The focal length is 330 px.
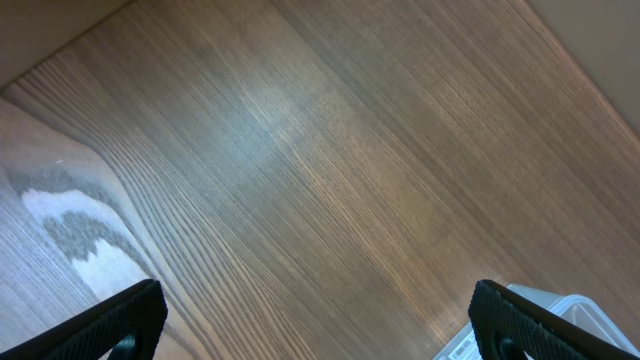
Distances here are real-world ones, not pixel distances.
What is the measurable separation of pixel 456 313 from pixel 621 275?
0.741 feet

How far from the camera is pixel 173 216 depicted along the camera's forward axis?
14.90 inches

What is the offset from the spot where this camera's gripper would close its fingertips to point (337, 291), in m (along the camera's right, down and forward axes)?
(0.020, 0.098, 0.290)

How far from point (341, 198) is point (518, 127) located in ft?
0.824

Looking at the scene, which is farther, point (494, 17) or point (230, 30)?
point (494, 17)

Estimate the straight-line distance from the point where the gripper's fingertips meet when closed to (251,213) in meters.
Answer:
0.301

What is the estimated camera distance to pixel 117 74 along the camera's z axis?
388 mm

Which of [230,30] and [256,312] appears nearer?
[256,312]

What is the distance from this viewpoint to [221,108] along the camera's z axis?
39.3 cm

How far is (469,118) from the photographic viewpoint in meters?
0.416

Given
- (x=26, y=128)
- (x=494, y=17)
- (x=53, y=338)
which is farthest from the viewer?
(x=494, y=17)

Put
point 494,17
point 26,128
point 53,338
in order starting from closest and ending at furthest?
point 53,338, point 26,128, point 494,17

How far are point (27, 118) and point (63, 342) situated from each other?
44.5 centimetres

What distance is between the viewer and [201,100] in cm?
39.2

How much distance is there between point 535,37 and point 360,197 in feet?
1.063

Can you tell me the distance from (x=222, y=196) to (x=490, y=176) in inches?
13.17

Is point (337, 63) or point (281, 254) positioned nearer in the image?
point (281, 254)

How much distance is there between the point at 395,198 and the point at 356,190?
0.049 metres

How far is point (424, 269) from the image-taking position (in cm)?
39.5

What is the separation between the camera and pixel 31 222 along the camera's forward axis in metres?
0.367

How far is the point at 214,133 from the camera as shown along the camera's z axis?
1.280ft

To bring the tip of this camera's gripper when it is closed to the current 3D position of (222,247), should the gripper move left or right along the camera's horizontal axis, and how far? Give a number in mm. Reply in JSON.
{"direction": "left", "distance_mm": 115}

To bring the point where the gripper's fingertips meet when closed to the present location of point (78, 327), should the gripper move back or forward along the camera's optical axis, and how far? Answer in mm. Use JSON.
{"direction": "back", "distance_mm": 31}

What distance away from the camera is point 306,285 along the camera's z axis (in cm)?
38.3

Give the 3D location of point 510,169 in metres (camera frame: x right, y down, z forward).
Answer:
(0.243, -0.015, 0.415)

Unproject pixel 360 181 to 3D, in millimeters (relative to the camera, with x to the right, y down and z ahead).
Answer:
(48, 1, 399)

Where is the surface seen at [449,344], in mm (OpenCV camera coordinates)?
(155, 197, 388)
